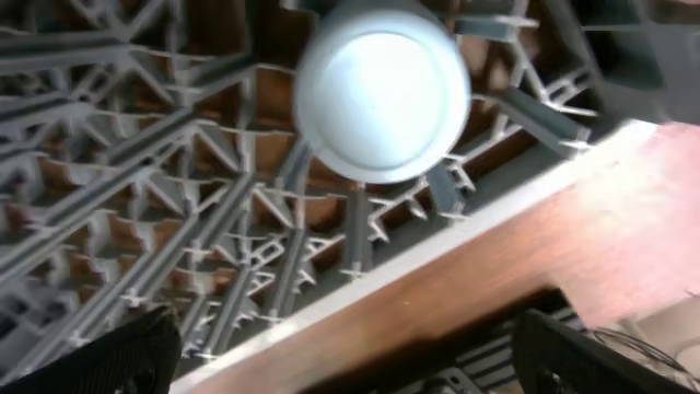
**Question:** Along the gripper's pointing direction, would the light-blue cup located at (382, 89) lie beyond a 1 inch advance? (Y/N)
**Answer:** Y

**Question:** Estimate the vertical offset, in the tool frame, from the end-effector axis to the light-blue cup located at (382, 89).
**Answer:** Shift 5.5 cm up.

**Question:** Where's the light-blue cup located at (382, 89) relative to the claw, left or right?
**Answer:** Right, judging by the image.

